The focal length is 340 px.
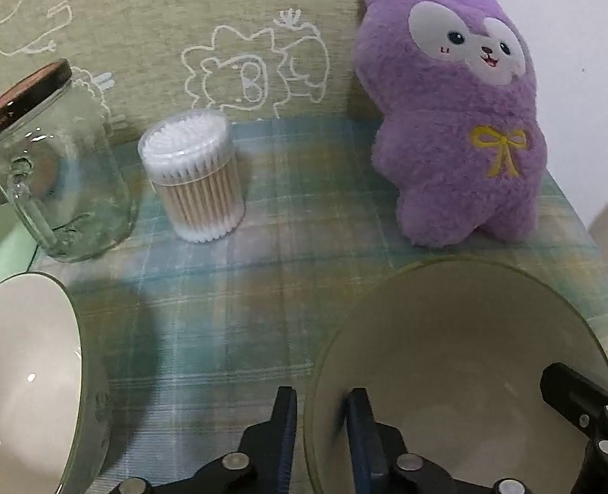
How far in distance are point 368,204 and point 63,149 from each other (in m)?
0.21

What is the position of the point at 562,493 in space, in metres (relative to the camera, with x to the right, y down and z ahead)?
(0.106, 0.093, 0.078)

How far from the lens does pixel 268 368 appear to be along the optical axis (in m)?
0.17

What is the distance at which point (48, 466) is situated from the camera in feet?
0.39

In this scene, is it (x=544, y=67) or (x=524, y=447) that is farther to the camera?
(x=544, y=67)

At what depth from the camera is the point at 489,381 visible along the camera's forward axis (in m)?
0.13

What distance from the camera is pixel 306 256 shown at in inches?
8.40

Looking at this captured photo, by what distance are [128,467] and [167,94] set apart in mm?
291

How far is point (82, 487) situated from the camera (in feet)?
0.29

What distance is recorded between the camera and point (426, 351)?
0.14 meters

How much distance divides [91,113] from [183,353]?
0.557 feet

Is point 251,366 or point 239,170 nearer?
point 251,366

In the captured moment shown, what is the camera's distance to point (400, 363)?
5.41 inches

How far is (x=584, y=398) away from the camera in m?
0.09

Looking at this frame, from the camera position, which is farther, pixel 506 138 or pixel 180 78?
pixel 180 78

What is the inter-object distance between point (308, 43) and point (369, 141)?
4.09 inches

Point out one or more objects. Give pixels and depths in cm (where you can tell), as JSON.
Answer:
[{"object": "large bowl", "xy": [458, 355], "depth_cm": 14.0}, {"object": "glass jar", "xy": [57, 174]}, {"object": "plaid tablecloth", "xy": [216, 311], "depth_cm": 19.1}, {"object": "purple plush toy", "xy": [463, 113], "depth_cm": 17.1}]

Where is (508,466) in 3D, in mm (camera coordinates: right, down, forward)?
(95, 97, 110)
